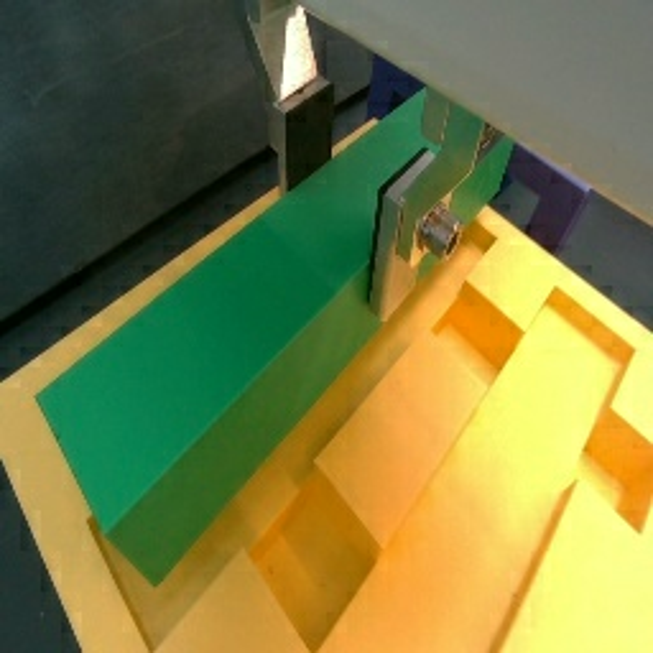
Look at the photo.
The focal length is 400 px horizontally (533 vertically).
What's the depth to point column 225, row 429 in mm? Number only.
Answer: 102
From where the camera sits, does point column 508, row 325 lie nearer than point column 366, row 146?
Answer: Nope.
What is the distance between the camera and point column 233, row 289 in mm? Number only.
Answer: 116
Compare point column 253, row 248 with point column 603, row 409: which one is closer to the camera?
Answer: point column 253, row 248
Say the depth of point column 534, row 271. Use mm. Number only.
Answer: 200
